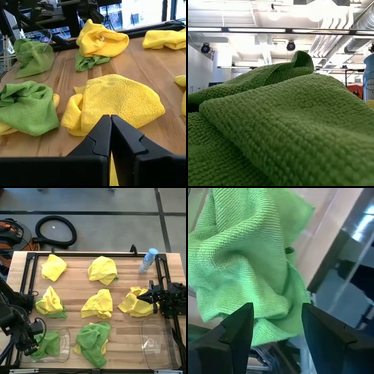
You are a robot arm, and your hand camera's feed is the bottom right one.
**Question:** Looking at this photo, what's the depth of the lime green towel at pixel (245, 261) (cm)?
**Answer:** I'd say 14.6 cm.

**Question:** How far apart are the point at (349, 202) and the lime green towel at pixel (245, 261) in real space, point to point (cm)?
**Answer:** It comes to 20.0 cm.

**Question:** Please tell me the depth of the point at (304, 275) as seen from the camera. I need it in cm.
**Answer:** Roughly 27.2 cm.

